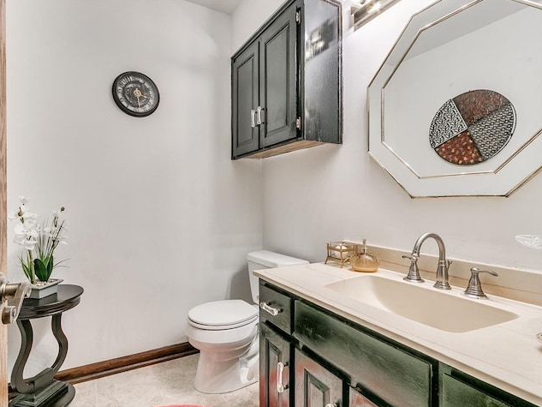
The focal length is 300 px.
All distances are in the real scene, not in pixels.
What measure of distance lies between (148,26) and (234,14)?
682mm

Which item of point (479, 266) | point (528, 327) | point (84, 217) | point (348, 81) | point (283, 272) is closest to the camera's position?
point (528, 327)

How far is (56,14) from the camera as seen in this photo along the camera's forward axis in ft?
6.03

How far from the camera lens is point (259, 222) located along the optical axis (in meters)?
2.51

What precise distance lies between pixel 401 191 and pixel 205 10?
2.06 meters

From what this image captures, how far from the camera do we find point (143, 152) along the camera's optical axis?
209 centimetres

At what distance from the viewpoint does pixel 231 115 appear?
7.83 ft

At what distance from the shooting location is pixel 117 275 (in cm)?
203

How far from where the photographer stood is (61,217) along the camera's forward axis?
1854 millimetres

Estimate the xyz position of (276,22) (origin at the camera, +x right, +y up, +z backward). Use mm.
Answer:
(29, 1034, -1714)

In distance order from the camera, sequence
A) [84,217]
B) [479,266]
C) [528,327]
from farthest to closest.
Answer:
[84,217] > [479,266] > [528,327]

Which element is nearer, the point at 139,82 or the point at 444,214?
the point at 444,214

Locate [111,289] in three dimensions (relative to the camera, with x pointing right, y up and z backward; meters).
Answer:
(-1.07, -0.58, -2.01)

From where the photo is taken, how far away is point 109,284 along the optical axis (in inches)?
78.7

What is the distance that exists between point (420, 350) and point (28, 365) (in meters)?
2.19

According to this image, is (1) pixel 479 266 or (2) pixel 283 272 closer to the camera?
(1) pixel 479 266

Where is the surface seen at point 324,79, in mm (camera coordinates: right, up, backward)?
(277, 647, -1561)

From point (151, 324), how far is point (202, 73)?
190 cm

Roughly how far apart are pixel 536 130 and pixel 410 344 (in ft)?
2.56

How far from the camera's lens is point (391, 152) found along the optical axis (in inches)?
53.3

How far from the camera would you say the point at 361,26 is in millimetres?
1488

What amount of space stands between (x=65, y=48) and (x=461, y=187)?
2316 mm

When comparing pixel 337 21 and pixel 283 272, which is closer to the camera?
pixel 283 272
